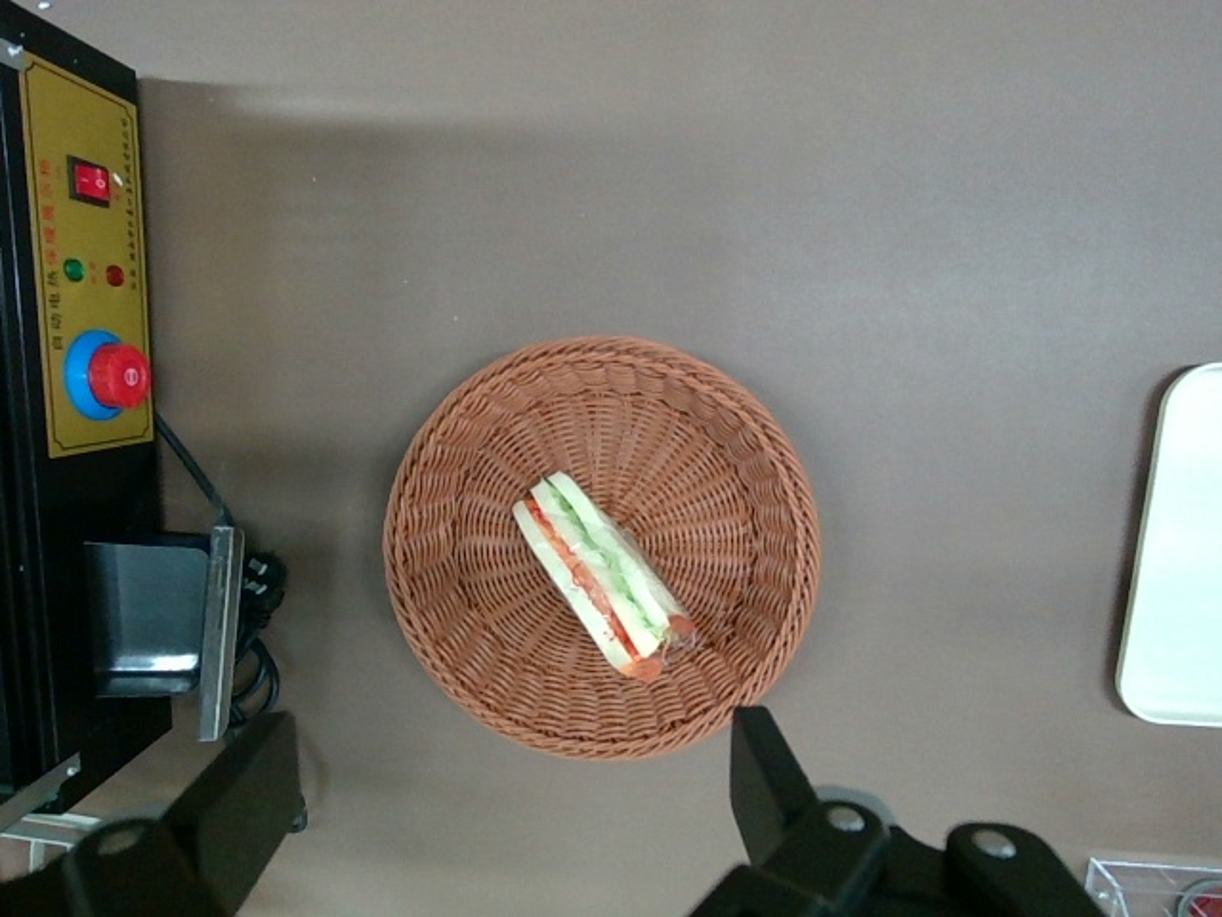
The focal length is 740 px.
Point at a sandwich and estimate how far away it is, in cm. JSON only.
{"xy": [617, 597], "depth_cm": 44.7}
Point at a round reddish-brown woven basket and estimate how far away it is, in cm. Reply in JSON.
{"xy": [673, 447], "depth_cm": 52.5}
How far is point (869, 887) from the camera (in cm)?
9.4
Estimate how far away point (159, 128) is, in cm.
52.2
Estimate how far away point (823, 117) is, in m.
0.502
